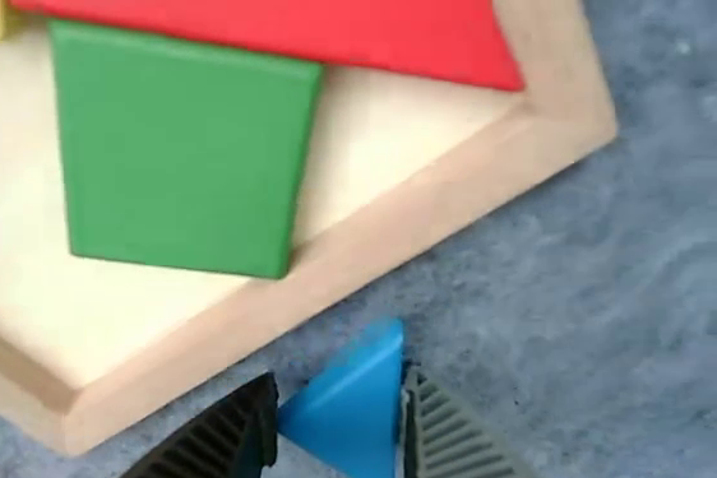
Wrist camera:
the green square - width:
3.5 cm.
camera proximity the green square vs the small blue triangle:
The green square.
